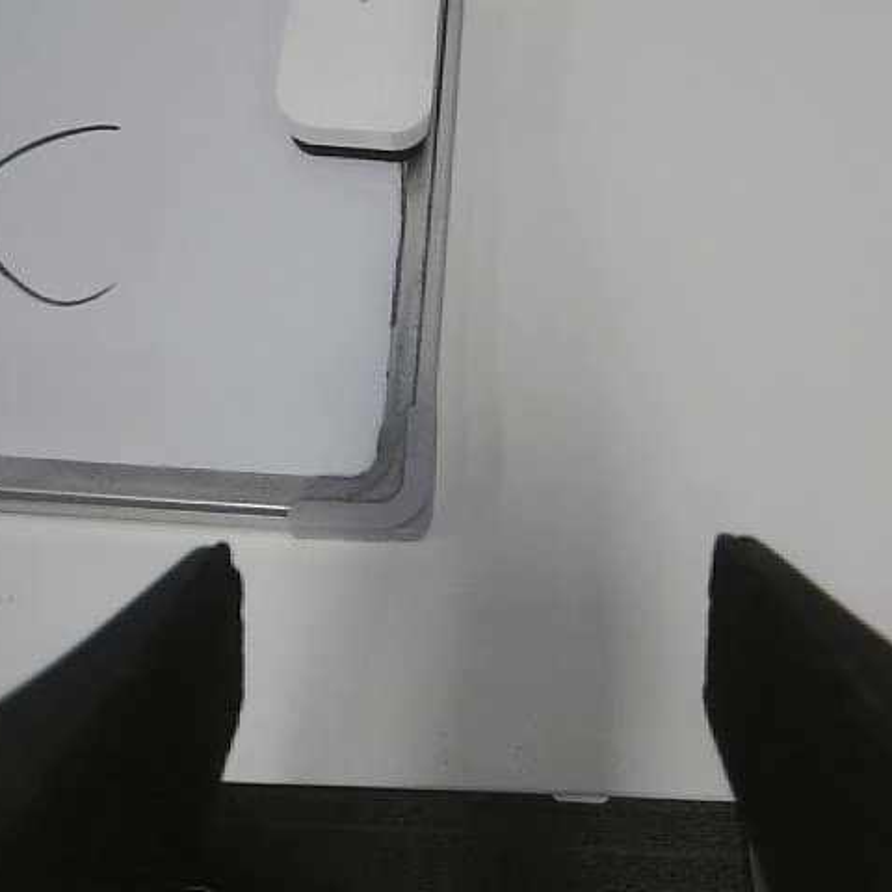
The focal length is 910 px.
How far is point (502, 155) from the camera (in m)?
0.393
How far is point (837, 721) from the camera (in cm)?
8.5
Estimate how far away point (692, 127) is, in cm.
40.5
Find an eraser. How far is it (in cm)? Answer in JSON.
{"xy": [361, 71], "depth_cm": 37.4}
